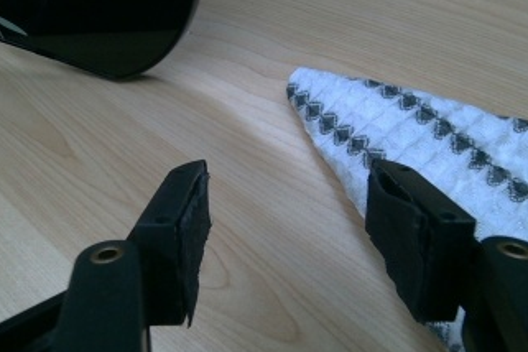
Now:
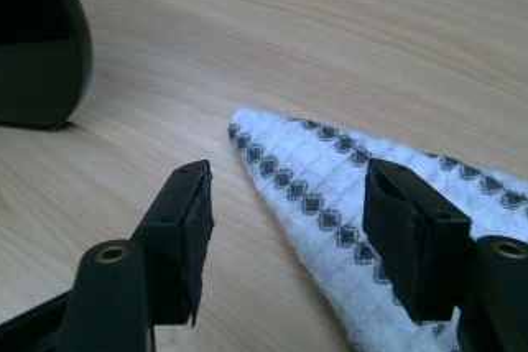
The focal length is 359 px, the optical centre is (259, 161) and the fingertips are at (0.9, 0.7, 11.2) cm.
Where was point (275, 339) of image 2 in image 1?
[330, 290]
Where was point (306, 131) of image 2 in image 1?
[368, 89]
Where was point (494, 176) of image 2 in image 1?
out of view
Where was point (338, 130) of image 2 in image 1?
[401, 89]
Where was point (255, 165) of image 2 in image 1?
[314, 121]
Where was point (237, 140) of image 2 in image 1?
[296, 97]
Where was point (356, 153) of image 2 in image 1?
[420, 110]
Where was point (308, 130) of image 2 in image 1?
[370, 88]
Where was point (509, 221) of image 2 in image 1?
out of view
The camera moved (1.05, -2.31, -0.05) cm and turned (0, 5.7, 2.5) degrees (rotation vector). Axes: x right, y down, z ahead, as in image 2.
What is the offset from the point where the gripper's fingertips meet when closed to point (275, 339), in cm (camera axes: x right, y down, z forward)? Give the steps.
Match in image 1: (330, 290)
Lens distortion: small
Corrected for the turn = (330, 290) rotated by (0, -5.7, -2.5) degrees = (299, 286)
Parallax in y = 286 - 339 = -53 px
Pixels from centre = 286 - 161 = 125 px
Depth = (focal length * move down - pixels from centre * move ahead) / parallax = (359 * (-2.31) - 125 * (-0.05)) / (-53) = (-829.29 - (-6.25)) / (-53) = -823.04 / (-53) = 15.5 cm
Right of the camera = (x - centre x) * depth / focal length = (275 - 259) * 15.5 / 359 = 0.7 cm
Down from the camera = (y - centre y) * depth / focal length = (339 - 161) * 15.5 / 359 = 7.7 cm
From the fingertips = (right, down, depth) - fingertips = (0.7, 7.7, 15.5) - (0.9, 0.7, 11.2) = (-0.2, 7.0, 4.3) cm
Would the fingertips close on that exact spot? no
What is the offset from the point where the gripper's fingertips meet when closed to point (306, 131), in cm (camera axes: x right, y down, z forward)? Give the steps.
Match in image 1: (368, 89)
Lens distortion: small
Corrected for the turn = (368, 89) rotated by (0, -5.7, -2.5) degrees = (327, 87)
Parallax in y = 87 - 131 = -44 px
Pixels from centre = 87 - 161 = -74 px
Depth = (focal length * move down - pixels from centre * move ahead) / parallax = (359 * (-2.31) - (-74) * (-0.05)) / (-44) = (-829.29 - 3.7) / (-44) = -832.99 / (-44) = 18.9 cm
Right of the camera = (x - centre x) * depth / focal length = (306 - 259) * 18.9 / 359 = 2.5 cm
Down from the camera = (y - centre y) * depth / focal length = (131 - 161) * 18.9 / 359 = -1.6 cm
From the fingertips = (right, down, depth) - fingertips = (2.5, -1.6, 18.9) - (0.9, 0.7, 11.2) = (1.6, -2.3, 7.7) cm
Would the fingertips close on that exact spot? no
